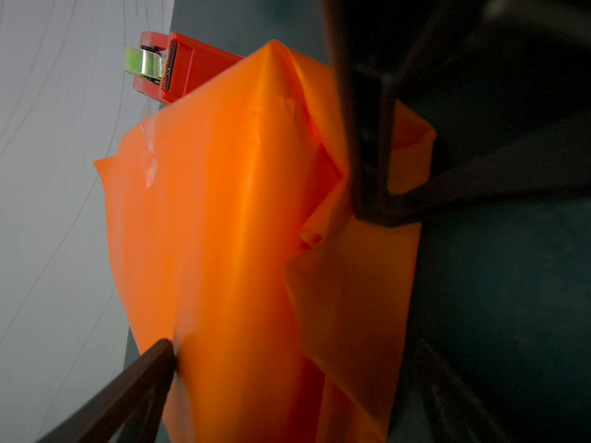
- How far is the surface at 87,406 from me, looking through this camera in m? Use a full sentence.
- Measured from the camera, the surface at 87,406 is 0.064 m away.
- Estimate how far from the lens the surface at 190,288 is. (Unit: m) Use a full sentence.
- The distance from the camera to the surface at 190,288 is 0.087 m.
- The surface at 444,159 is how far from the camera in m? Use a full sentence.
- Along the camera's viewing axis, the surface at 444,159 is 0.099 m out.
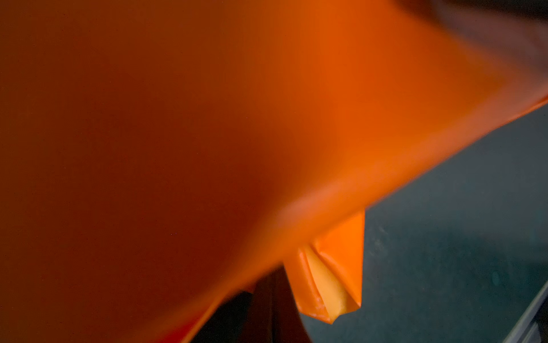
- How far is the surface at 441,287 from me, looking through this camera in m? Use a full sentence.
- Measured from the camera, the surface at 441,287 is 0.144 m away.
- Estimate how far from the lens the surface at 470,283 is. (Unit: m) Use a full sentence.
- The distance from the camera to the surface at 470,283 is 0.158 m.
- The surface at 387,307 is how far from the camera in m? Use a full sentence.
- Along the camera's viewing axis, the surface at 387,307 is 0.124 m out.
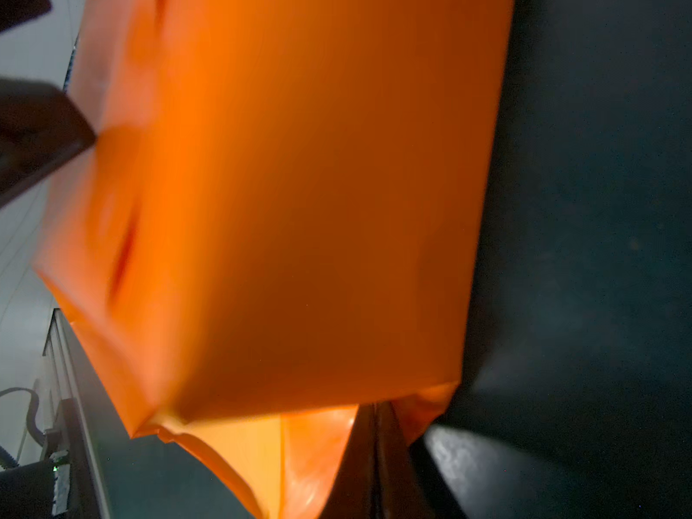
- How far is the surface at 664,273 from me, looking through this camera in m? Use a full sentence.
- Measured from the camera, the surface at 664,273 is 0.058 m away.
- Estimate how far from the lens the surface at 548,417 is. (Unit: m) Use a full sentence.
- The distance from the camera to the surface at 548,417 is 0.069 m.
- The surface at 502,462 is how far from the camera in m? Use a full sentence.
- Along the camera's viewing axis, the surface at 502,462 is 0.075 m out.
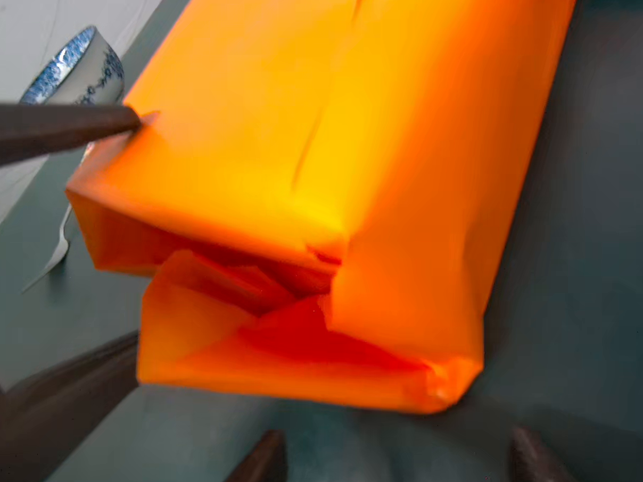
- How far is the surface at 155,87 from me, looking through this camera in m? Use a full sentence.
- Measured from the camera, the surface at 155,87 is 0.137 m away.
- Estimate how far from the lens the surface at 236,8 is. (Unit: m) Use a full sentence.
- The distance from the camera to the surface at 236,8 is 0.131 m.
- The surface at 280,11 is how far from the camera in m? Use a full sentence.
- Along the camera's viewing axis, the surface at 280,11 is 0.111 m out.
